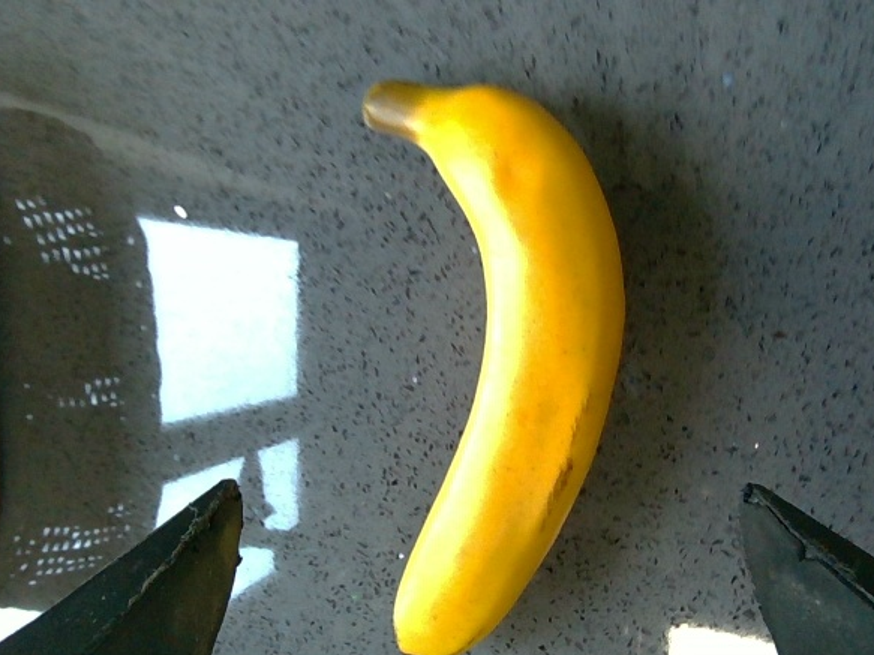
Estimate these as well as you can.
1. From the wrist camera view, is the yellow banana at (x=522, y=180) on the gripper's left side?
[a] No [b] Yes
a
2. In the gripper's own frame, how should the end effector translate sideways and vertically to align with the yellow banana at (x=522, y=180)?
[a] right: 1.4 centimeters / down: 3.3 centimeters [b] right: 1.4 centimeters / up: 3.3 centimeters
b
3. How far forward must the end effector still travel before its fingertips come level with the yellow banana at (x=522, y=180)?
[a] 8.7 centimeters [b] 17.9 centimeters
a
